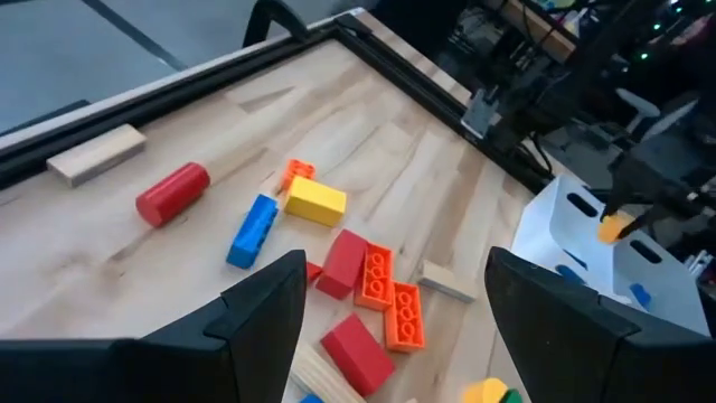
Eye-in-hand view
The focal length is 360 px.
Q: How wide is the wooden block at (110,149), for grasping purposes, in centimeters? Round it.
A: 3 cm
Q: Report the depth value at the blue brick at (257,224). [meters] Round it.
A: 0.33 m
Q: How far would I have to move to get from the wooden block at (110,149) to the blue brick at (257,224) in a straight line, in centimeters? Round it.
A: 15 cm
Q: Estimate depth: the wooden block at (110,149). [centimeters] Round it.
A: 32 cm
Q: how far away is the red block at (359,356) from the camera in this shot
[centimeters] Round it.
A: 30 cm
